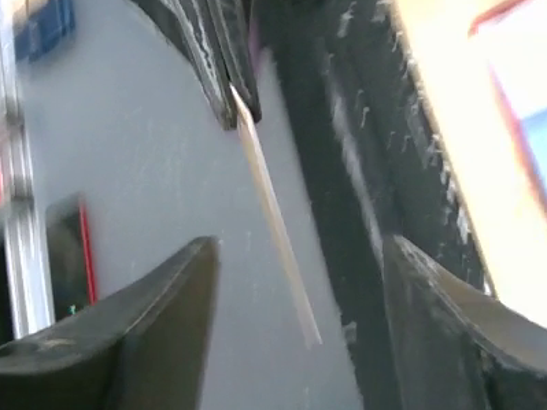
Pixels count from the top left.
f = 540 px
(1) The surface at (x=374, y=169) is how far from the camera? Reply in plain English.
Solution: Seen from the camera, the surface at (x=374, y=169) lies at a depth of 14.9 inches.
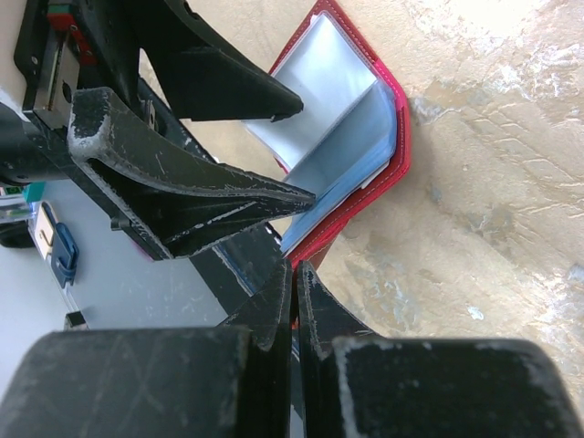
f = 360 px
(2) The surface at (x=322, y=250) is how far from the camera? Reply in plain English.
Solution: Seen from the camera, the surface at (x=322, y=250) lies at a depth of 7.7 inches.
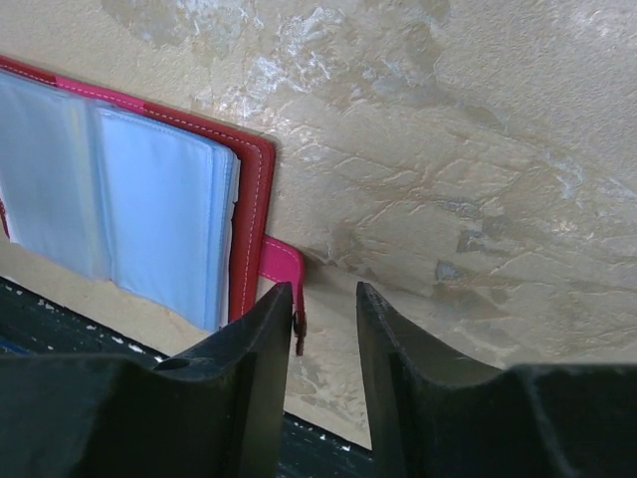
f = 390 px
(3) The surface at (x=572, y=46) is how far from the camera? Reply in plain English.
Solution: Seen from the camera, the surface at (x=572, y=46) lies at a depth of 4.1 inches.
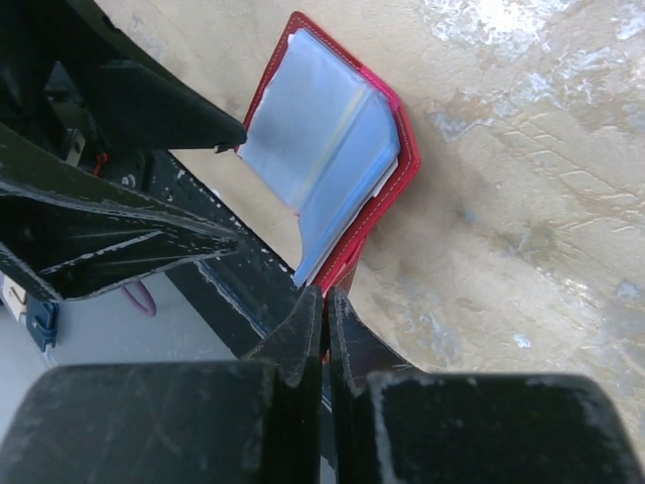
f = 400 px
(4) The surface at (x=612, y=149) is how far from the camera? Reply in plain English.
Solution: Seen from the camera, the surface at (x=612, y=149) lies at a depth of 6.3 inches.
